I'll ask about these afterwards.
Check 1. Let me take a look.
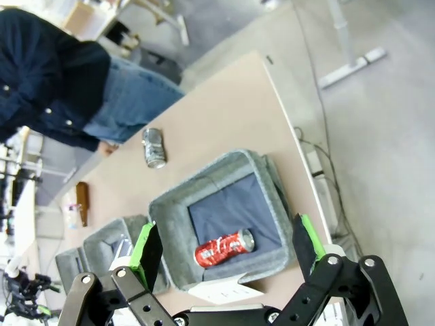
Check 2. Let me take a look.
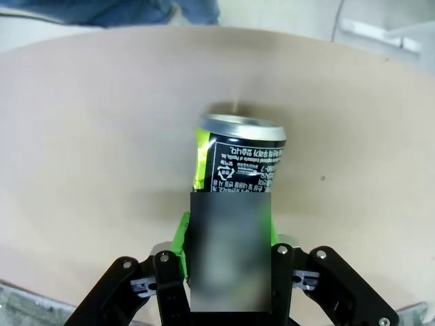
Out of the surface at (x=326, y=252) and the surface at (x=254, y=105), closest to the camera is the surface at (x=326, y=252).
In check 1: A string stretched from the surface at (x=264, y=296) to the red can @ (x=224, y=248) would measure 118 millimetres.
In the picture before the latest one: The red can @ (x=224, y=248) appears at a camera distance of 449 millimetres.
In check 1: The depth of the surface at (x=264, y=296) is 409 millimetres.
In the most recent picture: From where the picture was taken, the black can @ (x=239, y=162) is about 122 millimetres away.
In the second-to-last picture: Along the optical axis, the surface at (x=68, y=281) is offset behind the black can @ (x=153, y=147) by 208 millimetres.
